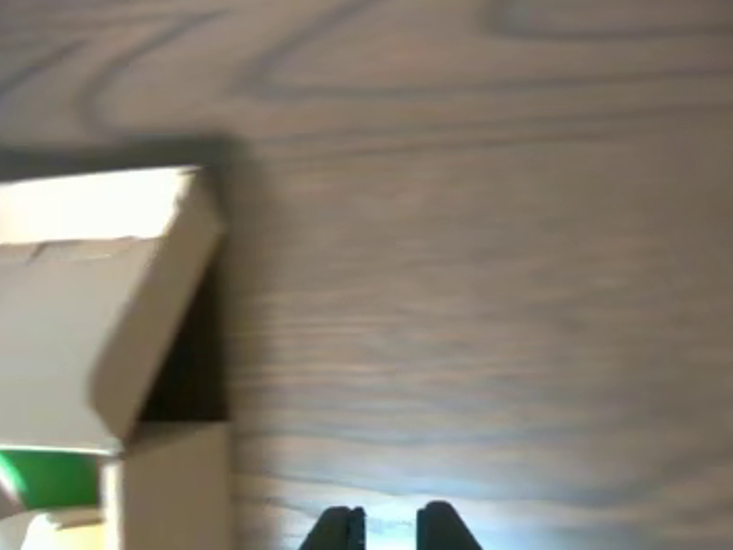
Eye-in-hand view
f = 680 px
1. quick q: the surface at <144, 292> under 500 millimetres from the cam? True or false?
true
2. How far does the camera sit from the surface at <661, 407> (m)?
0.310 metres
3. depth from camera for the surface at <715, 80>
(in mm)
311 millimetres
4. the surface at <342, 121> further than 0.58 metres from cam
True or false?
false
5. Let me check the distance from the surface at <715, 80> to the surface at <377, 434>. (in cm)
23.6 centimetres
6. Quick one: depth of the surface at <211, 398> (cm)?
37.7 centimetres
